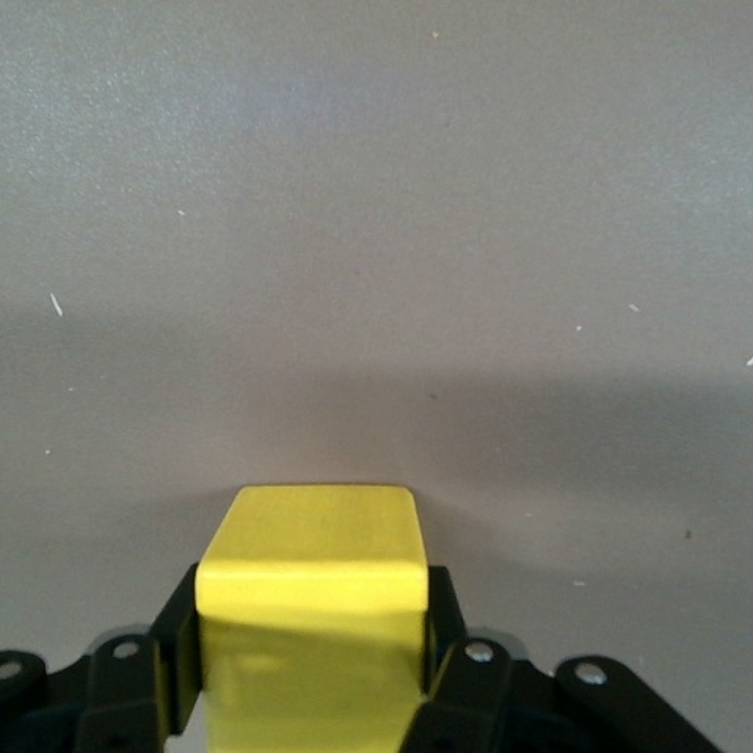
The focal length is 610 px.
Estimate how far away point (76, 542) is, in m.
0.178
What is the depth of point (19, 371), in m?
0.169
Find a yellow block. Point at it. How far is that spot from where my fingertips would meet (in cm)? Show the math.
Where the fingertips would meet: at (323, 600), depth ≈ 16.4 cm
Yellow block: at (312, 581), depth ≈ 12.6 cm
Ahead = object depth − fingertip depth = 12.6 − 16.4 = -3.8 cm
Right of the fingertips ≈ 0.0 cm
Down from the fingertips ≈ -1.8 cm
Distance = √(ahead² + right² + down²) = √((-3.8)² + 0.0² + (-1.8)²) = 4.2 cm
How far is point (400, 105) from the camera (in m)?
0.155
